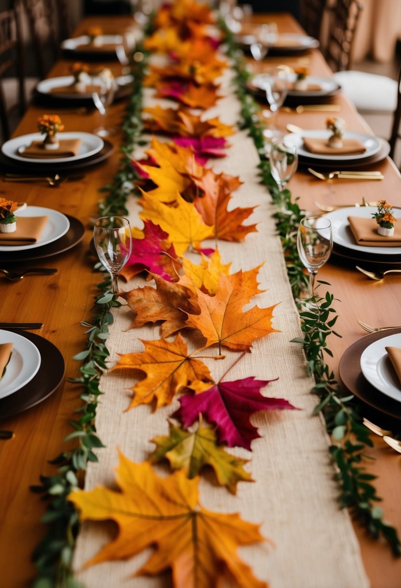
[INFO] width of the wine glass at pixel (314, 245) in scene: 0.08 m.
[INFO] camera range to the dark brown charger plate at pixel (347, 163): 2.62 m.
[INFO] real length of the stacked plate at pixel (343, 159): 0.30 m.
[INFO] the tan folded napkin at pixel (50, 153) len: 0.17 m.
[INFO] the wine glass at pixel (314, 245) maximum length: 0.17 m.
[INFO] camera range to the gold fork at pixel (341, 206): 2.39 m.
